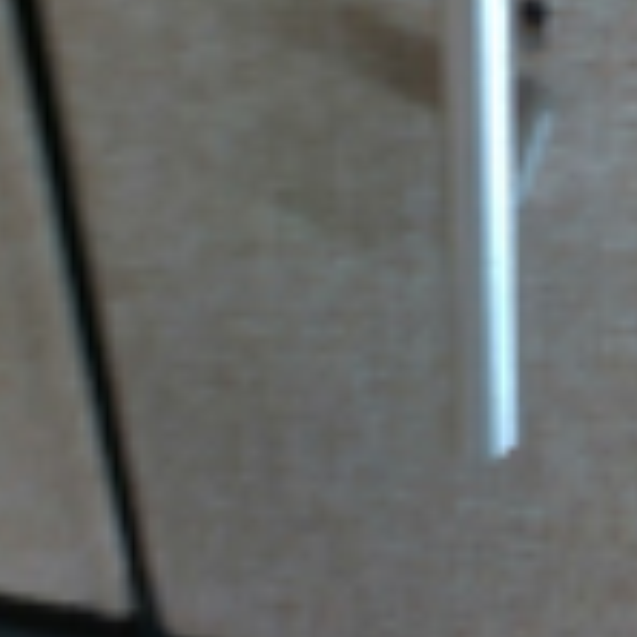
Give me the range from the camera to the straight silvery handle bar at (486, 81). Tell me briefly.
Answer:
I'd say 6.9 inches.
